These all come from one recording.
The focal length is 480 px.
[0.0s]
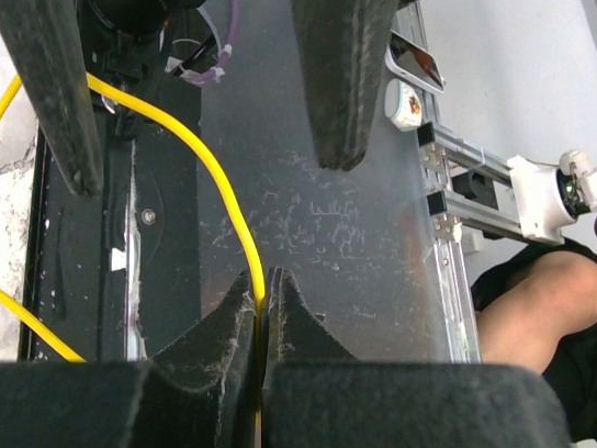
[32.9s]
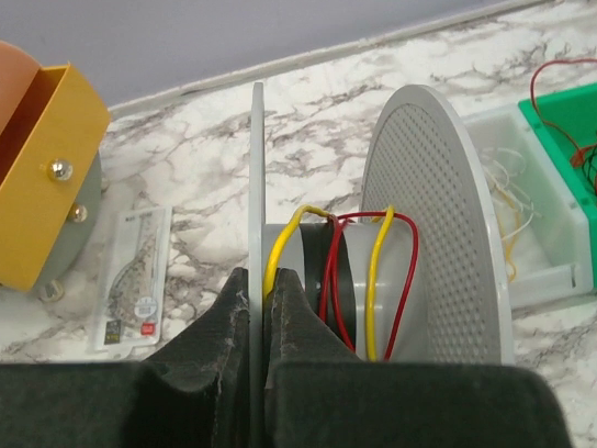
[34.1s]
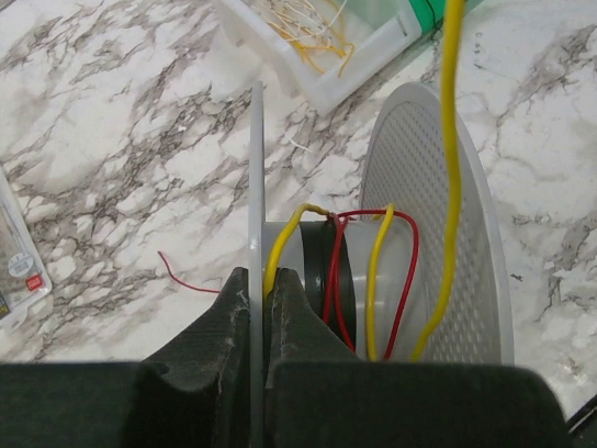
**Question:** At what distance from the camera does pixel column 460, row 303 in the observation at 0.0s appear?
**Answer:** 68.3cm

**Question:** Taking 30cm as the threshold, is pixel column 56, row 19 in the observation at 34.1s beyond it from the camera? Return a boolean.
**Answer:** True

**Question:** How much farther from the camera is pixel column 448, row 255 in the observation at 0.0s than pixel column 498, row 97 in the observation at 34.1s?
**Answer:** 27.1cm

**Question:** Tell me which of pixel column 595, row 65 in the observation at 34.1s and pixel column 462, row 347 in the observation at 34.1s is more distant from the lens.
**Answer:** Pixel column 595, row 65 in the observation at 34.1s

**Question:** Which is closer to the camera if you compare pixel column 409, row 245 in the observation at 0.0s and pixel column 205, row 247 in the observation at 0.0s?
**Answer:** Pixel column 205, row 247 in the observation at 0.0s

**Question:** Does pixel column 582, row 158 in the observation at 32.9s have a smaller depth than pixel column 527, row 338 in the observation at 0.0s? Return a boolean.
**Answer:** True

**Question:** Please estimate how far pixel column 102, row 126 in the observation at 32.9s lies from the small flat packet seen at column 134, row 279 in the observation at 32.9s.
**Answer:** 17.4cm

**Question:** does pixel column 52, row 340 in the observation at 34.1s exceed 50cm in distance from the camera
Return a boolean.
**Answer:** False

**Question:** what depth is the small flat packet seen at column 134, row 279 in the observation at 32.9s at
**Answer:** 53.2cm

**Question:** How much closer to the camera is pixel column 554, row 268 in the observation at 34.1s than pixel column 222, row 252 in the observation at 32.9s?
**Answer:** 16.3cm

